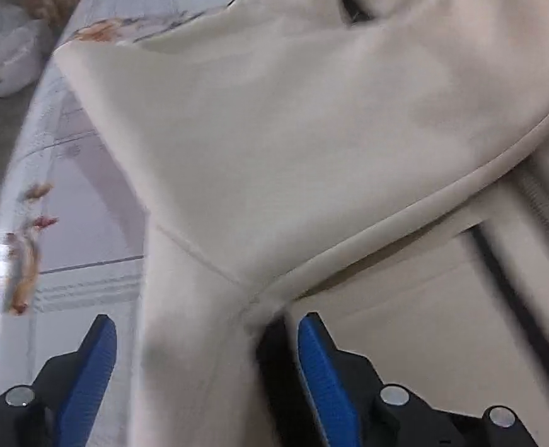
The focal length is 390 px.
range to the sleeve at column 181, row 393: 0.12 m
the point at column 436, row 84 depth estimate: 0.23 m
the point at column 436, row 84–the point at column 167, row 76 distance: 0.17 m
